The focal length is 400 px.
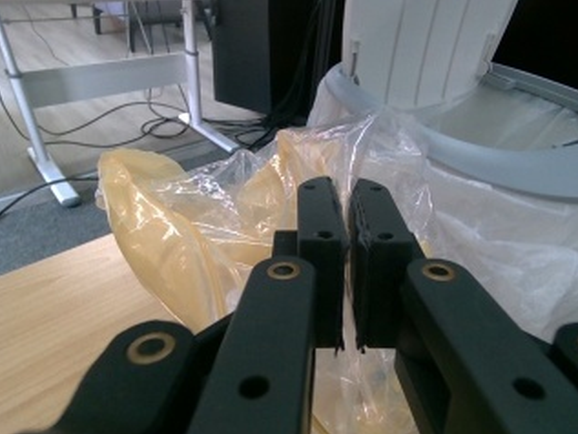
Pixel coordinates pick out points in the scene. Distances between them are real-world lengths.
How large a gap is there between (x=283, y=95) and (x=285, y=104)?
1.88 inches

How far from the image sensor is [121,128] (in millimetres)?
2100

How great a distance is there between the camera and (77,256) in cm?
46.7

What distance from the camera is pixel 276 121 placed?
2052 millimetres

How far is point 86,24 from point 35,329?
4002mm

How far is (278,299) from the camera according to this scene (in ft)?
0.224

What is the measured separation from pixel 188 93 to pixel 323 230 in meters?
2.136

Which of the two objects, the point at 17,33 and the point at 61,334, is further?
the point at 17,33

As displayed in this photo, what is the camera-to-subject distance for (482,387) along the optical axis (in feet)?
0.160

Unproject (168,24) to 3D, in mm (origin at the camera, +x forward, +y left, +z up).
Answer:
(2709, 804, 1297)

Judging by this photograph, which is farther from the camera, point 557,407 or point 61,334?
point 61,334

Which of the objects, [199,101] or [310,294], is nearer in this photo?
[310,294]

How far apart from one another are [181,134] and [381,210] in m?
2.126

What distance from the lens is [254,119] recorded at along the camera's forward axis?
7.462 feet

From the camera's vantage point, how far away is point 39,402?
331 mm

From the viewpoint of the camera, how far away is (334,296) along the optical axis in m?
0.088

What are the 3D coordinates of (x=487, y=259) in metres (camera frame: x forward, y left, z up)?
(0.187, -0.097, -0.021)

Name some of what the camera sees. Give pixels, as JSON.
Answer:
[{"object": "film", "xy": [201, 225]}]
